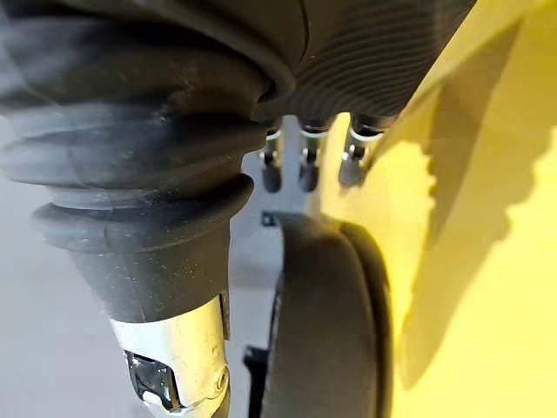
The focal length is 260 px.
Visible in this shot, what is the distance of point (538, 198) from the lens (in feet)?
0.22

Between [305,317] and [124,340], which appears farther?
[305,317]

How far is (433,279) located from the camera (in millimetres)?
105

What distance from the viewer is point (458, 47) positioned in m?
0.10

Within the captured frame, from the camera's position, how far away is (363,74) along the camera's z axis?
68 mm

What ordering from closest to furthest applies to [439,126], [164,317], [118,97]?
1. [118,97]
2. [164,317]
3. [439,126]

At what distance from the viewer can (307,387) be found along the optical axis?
10.1cm

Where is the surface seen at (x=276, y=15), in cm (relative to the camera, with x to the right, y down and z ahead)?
(0.1, -3.6, 4.6)

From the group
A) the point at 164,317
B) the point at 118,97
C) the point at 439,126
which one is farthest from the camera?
the point at 439,126

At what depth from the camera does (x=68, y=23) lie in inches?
1.38

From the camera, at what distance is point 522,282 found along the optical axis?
70 mm

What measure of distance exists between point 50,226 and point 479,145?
12.0 centimetres

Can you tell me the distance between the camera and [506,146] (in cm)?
7.5

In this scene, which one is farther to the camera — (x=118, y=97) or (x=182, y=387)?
(x=182, y=387)

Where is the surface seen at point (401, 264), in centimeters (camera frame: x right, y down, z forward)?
(6.4, 2.1, 12.8)

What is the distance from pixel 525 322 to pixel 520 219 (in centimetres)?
2.8

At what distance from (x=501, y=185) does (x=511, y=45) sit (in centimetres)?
4.1

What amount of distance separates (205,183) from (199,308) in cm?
3.5

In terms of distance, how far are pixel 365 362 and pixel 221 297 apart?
0.07 metres

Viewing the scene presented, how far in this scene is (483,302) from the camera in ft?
0.27

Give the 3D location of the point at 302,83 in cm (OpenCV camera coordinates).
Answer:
(0.9, -3.8, 7.3)

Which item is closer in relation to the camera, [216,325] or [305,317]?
[216,325]
